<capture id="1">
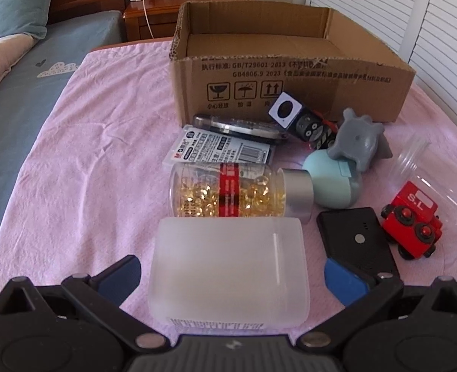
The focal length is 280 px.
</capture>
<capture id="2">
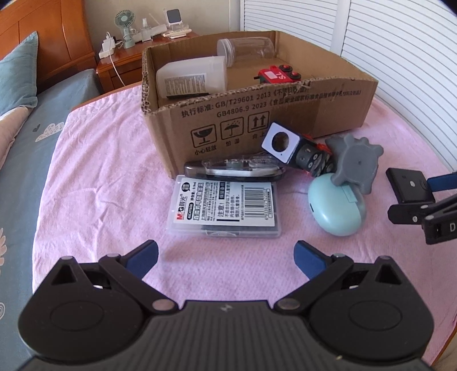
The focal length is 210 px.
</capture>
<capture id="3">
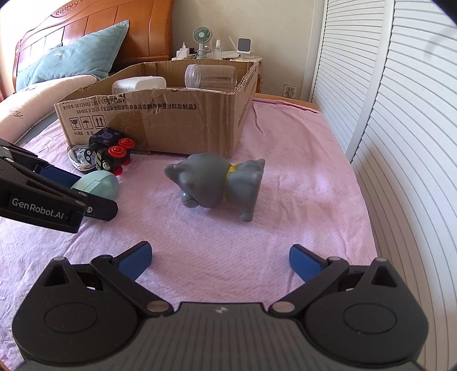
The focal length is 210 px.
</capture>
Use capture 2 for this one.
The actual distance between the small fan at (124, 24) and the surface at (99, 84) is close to 32.4 centimeters.
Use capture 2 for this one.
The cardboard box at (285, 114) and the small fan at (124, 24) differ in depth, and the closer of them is the cardboard box.
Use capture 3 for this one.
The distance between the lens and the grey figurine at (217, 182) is 15.7 centimeters.
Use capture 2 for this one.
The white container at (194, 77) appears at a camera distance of 22.1 centimeters.
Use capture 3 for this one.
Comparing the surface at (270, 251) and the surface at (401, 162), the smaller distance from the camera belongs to the surface at (270, 251).
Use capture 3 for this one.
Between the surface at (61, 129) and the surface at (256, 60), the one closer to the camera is the surface at (61, 129).
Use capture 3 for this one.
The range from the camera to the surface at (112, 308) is 5.1 centimeters.
